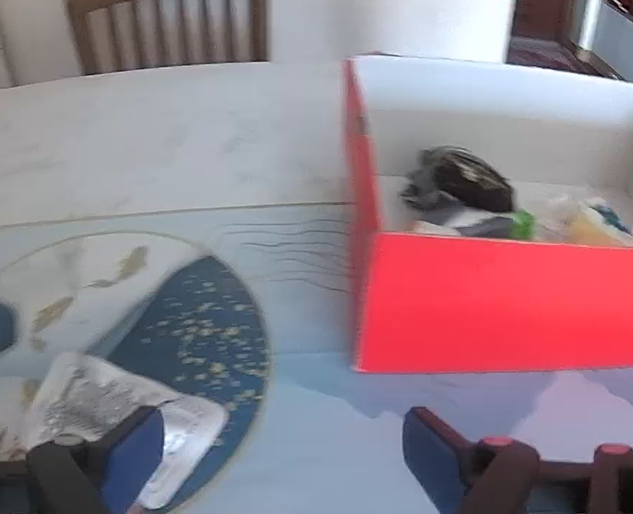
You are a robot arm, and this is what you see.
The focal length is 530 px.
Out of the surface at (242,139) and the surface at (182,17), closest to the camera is the surface at (242,139).
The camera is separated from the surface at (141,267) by 37.2 centimetres.
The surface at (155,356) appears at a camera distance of 31.6 centimetres.
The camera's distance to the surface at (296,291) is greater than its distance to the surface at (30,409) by 8.5 centimetres.
